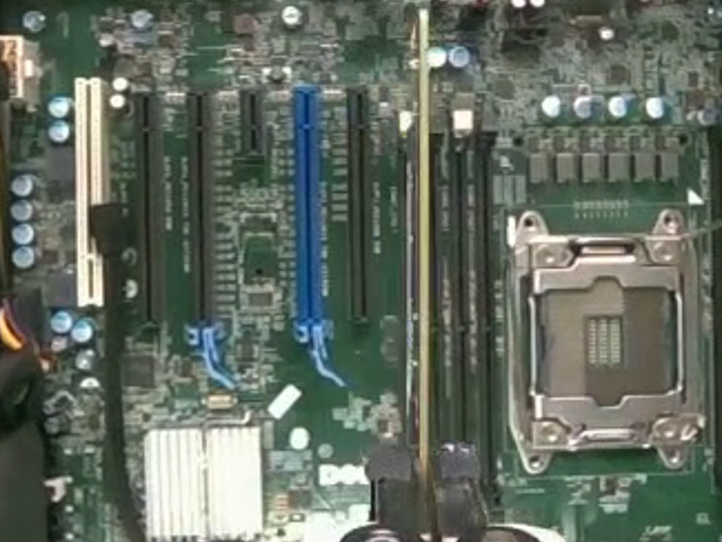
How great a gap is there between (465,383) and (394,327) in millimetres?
35

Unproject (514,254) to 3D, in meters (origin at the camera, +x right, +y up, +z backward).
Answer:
(0.060, 0.007, -0.342)

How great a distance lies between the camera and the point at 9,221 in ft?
1.10

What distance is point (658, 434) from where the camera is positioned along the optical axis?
1.141 ft

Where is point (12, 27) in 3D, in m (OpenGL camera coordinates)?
(-0.136, 0.095, -0.335)

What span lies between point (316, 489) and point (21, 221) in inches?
6.10

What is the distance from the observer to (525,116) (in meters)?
0.34

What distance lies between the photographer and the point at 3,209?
1.087 ft

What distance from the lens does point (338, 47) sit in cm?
33.9

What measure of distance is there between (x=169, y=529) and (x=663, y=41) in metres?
0.27

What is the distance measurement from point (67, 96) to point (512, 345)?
199 mm

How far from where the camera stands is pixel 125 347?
0.34 metres

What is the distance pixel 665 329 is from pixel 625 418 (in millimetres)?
38

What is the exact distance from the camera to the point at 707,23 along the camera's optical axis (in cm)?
34.3

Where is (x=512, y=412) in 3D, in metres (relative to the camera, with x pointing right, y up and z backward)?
(0.060, -0.055, -0.350)

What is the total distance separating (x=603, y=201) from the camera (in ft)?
1.13

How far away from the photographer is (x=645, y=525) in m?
0.36

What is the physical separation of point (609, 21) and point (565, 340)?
0.421 feet
